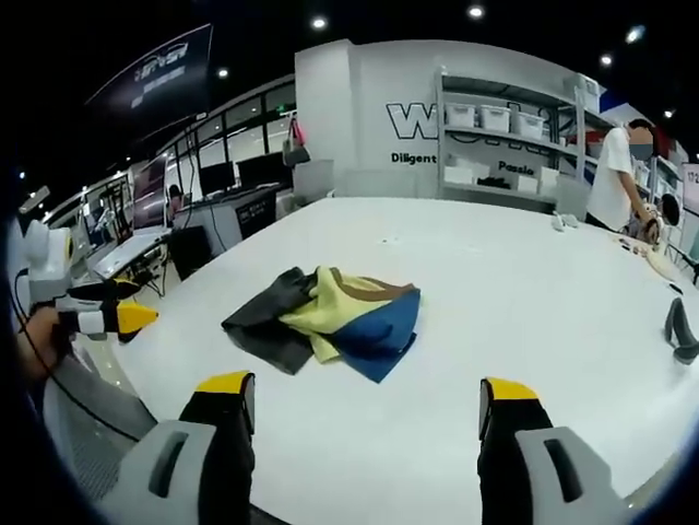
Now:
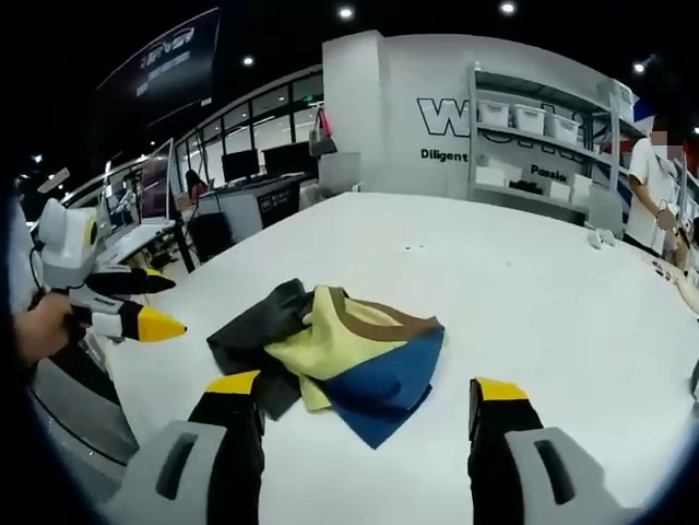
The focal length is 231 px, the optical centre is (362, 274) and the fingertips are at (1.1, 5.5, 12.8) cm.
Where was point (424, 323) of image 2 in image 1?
[403, 288]
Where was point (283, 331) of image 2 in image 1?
[294, 303]
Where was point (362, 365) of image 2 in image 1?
[361, 317]
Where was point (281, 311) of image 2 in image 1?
[290, 288]
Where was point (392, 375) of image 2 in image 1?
[385, 320]
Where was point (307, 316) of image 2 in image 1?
[313, 290]
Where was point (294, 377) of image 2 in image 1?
[306, 338]
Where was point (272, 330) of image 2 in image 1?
[285, 302]
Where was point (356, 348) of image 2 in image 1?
[354, 306]
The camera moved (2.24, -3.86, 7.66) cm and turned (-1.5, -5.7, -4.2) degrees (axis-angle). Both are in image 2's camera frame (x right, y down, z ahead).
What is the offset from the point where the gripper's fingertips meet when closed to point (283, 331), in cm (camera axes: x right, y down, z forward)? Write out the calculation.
Same point in image 1: (294, 303)
Lens distortion: too large to triangulate
Depth by eye ≈ 24.3 cm
Right of the camera ≈ -8.9 cm
Down from the camera ≈ 6.5 cm
From the fingertips = (right, down, depth) - fingertips = (-8.9, 6.5, 24.3) - (1.1, 5.5, 12.8) = (-10.0, 1.0, 11.5) cm
Between the fingers? no
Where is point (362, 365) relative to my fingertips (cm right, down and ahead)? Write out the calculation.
Same point in image 1: (361, 317)
Lens distortion: too large to triangulate
Depth by eye ≈ 20.1 cm
Right of the camera ≈ -0.1 cm
Down from the camera ≈ 8.4 cm
From the fingertips = (right, down, depth) - fingertips = (-0.1, 8.4, 20.1) - (1.1, 5.5, 12.8) = (-1.2, 2.9, 7.3) cm
Between the fingers? no
